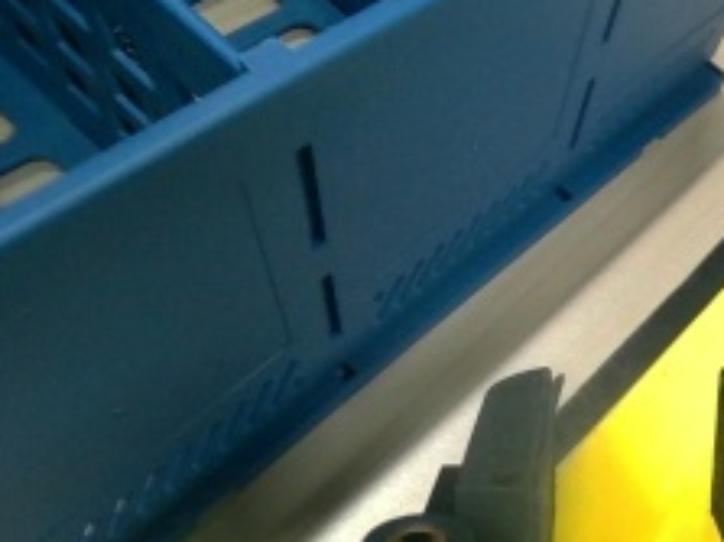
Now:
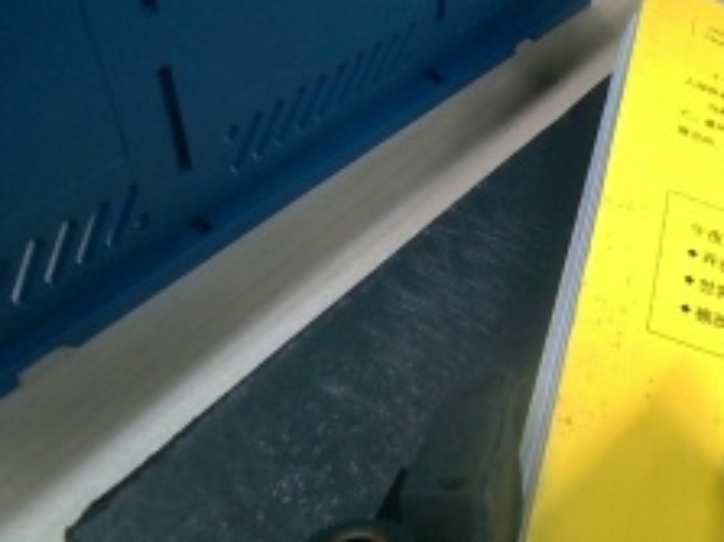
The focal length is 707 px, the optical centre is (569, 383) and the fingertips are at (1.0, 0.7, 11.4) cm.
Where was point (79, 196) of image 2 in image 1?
[249, 384]
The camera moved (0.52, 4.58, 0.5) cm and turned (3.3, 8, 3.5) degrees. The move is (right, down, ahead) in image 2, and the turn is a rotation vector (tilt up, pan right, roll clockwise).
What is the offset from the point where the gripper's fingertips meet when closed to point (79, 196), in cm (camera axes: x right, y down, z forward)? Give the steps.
Same point in image 1: (249, 384)
Lens distortion: small
With the camera's turn undone = (249, 384) rotated by (-3.3, -8, -3.5) degrees = (122, 451)
Shift in y = 451 - 196 = 255 px
Pixels from centre = 451 - 383 = 68 px
Depth = (focal length × move down - pixels from centre × move ahead) / shift = (707 × 4.58 - 68 × 0.5) / 255 = (3238.06 - 34) / 255 = 3204.06 / 255 = 12.6 cm
Right of the camera = (x - centre x) × depth / focal length = (79 - 569) × 12.6 / 707 = -8.7 cm
Down from the camera = (y - centre y) × depth / focal length = (196 - 383) × 12.6 / 707 = -3.3 cm
From the fingertips = (right, down, depth) - fingertips = (-8.7, -3.3, 12.6) - (1.0, 0.7, 11.4) = (-9.7, -4.0, 1.2) cm
Between the fingers? no
